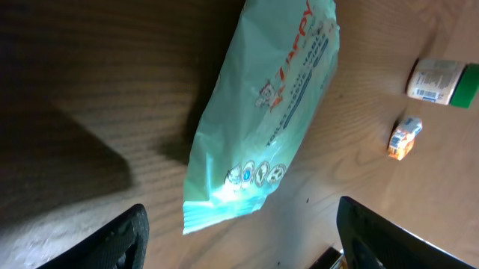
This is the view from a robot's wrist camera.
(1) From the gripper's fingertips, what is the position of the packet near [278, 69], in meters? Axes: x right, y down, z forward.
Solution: (0.017, -0.061, 0.006)
